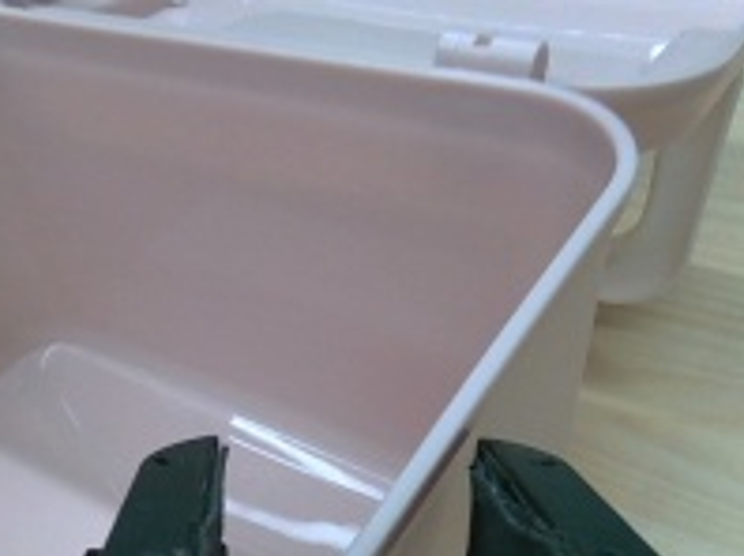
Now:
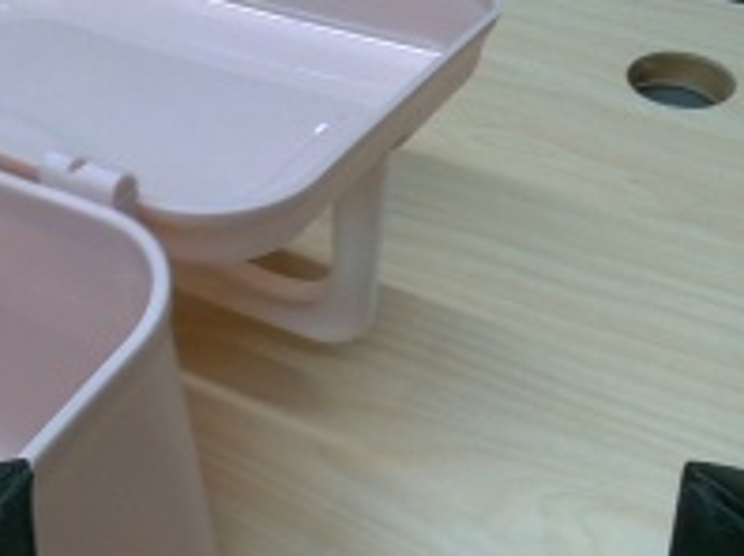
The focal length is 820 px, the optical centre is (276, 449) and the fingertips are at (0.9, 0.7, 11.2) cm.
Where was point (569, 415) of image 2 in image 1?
out of view
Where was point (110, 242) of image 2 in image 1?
[539, 121]
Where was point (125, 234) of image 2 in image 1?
[567, 106]
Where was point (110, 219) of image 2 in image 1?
[541, 92]
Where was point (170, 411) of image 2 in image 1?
[583, 328]
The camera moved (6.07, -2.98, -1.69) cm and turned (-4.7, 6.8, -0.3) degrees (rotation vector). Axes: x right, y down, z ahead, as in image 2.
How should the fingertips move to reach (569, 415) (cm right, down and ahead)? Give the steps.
In image 1: out of view, so can't triangulate
Depth by eye ≈ 28.1 cm
Right of the camera = (x - centre x) * depth / focal length = (569 - 276) * 28.1 / 820 = 10.0 cm
Down from the camera = (y - centre y) * depth / focal length = (415 - 449) * 28.1 / 820 = -1.2 cm
Offset = (right, down, depth) - fingertips = (10.0, -1.2, 28.1) - (0.9, 0.7, 11.2) = (9.1, -1.9, 16.9) cm
Would closing now pinch that exact spot? no
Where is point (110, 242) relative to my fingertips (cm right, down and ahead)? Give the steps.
In image 1: (539, 121)
Lens distortion: small
Without the rotation = (539, 121) rotated by (4.7, -6.8, 0.3) degrees = (444, 53)
Parallax in x = 444 - 110 = 334 px
Pixels from centre = 444 - 276 = 168 px
Depth = (focal length * move right - pixels from centre * move ahead) / parallax = (820 * 6.07 - 168 * (-1.69)) / 334 = (4977.4 - (-283.92)) / 334 = 5261.32 / 334 = 15.8 cm
Right of the camera = (x - centre x) * depth / focal length = (110 - 276) * 15.8 / 820 = -3.2 cm
Down from the camera = (y - centre y) * depth / focal length = (242 - 449) * 15.8 / 820 = -4.0 cm
Offset = (right, down, depth) - fingertips = (-3.2, -4.0, 15.8) - (0.9, 0.7, 11.2) = (-4.1, -4.7, 4.6) cm
Would closing now pinch that exact spot? no
